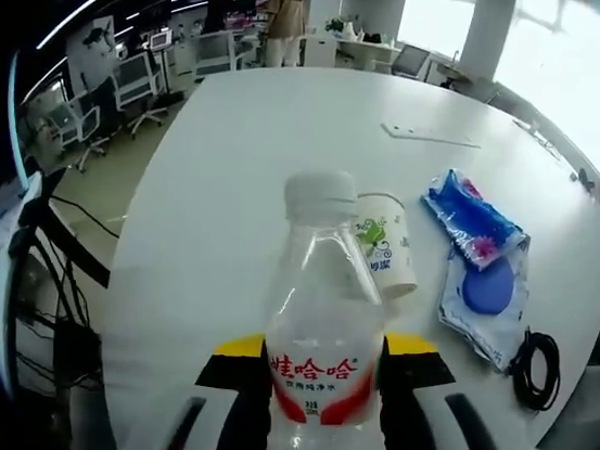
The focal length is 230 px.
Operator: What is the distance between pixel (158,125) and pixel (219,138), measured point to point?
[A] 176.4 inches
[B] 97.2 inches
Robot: B
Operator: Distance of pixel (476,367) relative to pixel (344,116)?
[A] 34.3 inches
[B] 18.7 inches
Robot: B
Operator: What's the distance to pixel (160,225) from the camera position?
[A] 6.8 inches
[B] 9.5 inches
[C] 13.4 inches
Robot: B
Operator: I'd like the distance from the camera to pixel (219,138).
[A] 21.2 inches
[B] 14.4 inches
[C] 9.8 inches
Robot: B
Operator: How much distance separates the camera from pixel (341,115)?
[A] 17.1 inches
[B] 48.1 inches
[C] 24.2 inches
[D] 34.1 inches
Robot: A
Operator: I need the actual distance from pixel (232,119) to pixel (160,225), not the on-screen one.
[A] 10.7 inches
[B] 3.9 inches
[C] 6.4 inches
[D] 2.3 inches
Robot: A
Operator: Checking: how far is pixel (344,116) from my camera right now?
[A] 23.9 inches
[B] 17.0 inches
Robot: B
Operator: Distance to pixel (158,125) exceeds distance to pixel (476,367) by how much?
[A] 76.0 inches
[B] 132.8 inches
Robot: A
